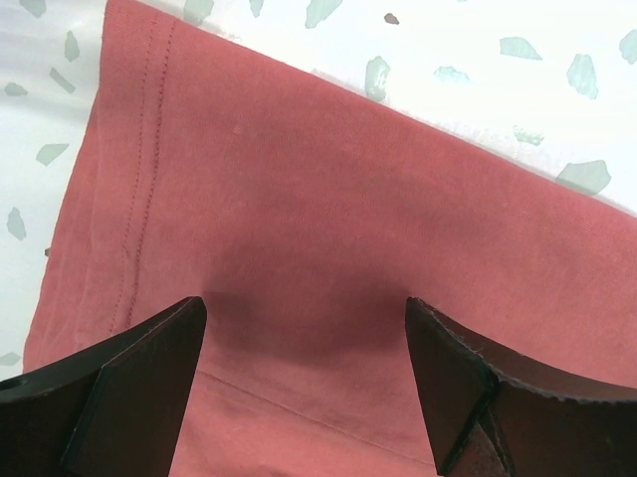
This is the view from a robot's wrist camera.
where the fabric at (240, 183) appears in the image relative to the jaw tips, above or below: Above
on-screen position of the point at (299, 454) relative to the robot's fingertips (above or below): Below
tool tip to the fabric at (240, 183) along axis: 3.4 cm
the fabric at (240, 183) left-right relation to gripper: Left
